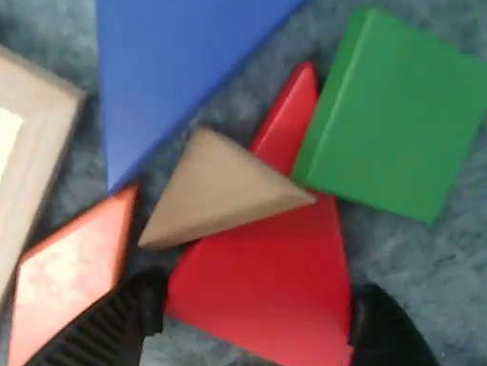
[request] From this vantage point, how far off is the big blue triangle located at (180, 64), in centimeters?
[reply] 8.7 cm
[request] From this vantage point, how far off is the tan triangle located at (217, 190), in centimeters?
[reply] 8.7 cm
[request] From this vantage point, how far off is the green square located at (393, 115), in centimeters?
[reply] 8.7 cm
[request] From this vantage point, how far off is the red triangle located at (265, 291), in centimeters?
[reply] 10.9 cm
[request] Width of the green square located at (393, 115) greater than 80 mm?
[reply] No
